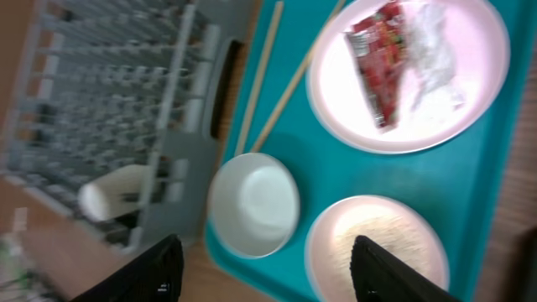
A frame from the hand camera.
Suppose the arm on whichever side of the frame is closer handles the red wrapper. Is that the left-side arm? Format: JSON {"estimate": "no"}
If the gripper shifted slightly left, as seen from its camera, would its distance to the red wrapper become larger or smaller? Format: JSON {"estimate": "larger"}
